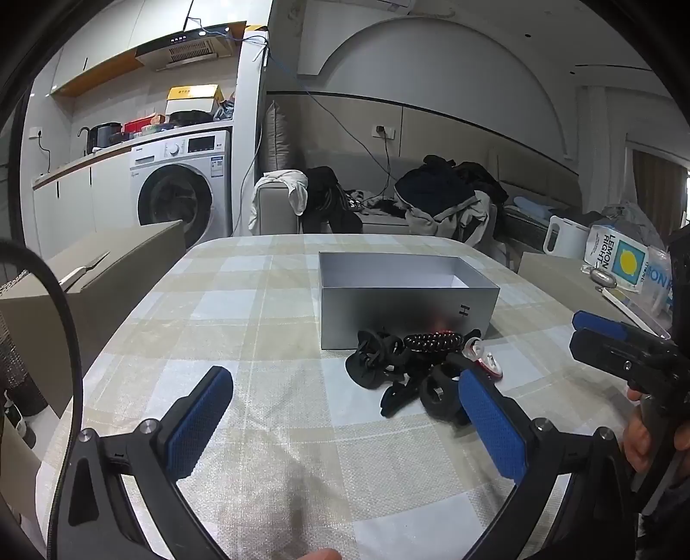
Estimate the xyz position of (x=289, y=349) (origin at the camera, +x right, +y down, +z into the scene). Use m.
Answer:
(-0.053, 0.052, 0.246)

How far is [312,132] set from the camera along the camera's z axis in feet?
5.38

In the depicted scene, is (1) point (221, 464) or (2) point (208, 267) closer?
(1) point (221, 464)

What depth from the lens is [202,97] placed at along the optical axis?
102.4cm

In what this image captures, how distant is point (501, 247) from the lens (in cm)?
154.8

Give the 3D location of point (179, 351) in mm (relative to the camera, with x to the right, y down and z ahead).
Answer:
(-164, 57, 222)

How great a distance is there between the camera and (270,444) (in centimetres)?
15.1

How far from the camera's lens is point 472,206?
4.341 feet

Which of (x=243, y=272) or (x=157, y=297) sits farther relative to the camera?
(x=243, y=272)

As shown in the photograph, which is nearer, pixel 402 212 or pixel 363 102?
pixel 402 212

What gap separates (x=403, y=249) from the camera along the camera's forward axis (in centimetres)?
56.7

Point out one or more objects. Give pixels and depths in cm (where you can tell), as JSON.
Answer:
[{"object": "lemon-print bag", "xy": [621, 262]}, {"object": "washing machine", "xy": [181, 194], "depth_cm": 117.3}, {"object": "white jug", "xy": [565, 237], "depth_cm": 74.2}, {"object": "open grey box", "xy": [405, 297], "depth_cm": 23.3}]

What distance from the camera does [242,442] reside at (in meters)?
0.15

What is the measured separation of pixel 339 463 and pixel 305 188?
4.079 ft

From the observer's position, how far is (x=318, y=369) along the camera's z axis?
0.22 m

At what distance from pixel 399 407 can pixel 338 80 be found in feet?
6.95

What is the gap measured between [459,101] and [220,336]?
2.50 m

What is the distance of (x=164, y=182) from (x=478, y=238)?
5.824 feet
